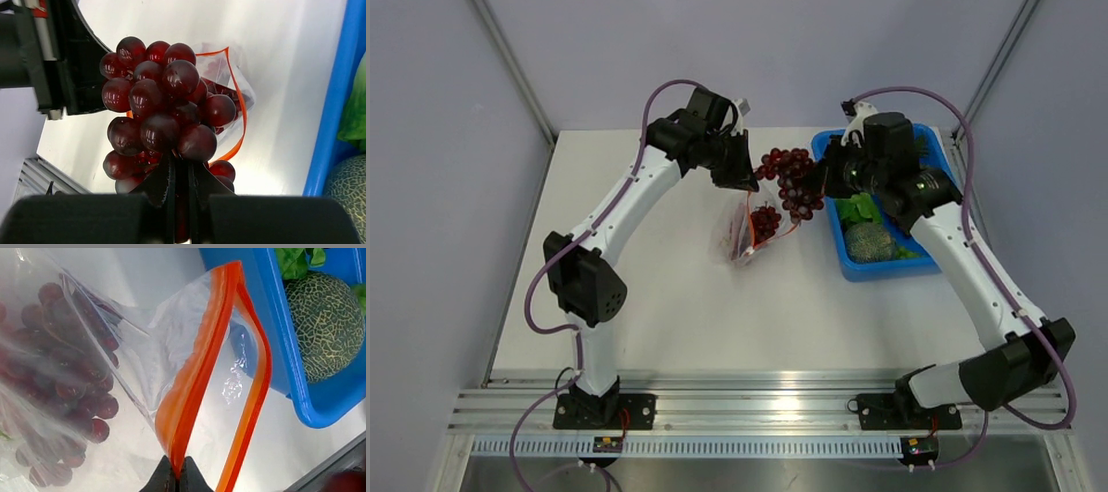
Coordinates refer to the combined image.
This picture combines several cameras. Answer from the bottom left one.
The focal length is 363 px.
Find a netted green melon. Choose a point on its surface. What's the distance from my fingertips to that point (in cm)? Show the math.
Where the fingertips would meet: pixel (180, 462), depth: about 14.9 cm
Netted green melon: pixel (324, 324), depth: about 33.9 cm
Ahead = object depth - fingertip depth = 33.9 - 14.9 = 19.0 cm
Right of the fingertips: about 13.4 cm
Down from the fingertips: about -10.5 cm
Straight-line distance = sqrt(ahead^2 + right^2 + down^2) = sqrt(19.0^2 + 13.4^2 + (-10.5)^2) = 25.5 cm
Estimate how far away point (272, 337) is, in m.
0.319
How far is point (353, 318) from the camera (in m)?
0.350
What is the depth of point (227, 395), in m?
0.437
